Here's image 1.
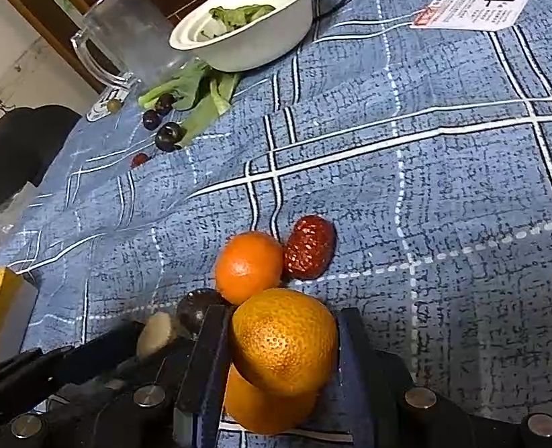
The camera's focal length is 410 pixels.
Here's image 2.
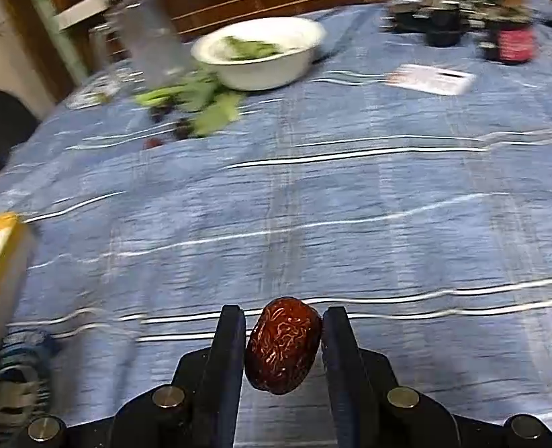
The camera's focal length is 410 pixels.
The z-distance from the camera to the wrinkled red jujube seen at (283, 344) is one hundred twelve millimetres.
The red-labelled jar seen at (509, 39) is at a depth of three hundred fifty-five millimetres.
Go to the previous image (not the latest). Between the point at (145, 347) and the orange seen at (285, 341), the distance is one hundred thirty-eight millimetres.
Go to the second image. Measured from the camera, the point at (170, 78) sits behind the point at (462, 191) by two hundred seventy-five millimetres.
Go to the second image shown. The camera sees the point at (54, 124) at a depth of six hundred twenty-eight millimetres.
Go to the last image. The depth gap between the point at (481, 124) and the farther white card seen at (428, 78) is seventy-eight millimetres.
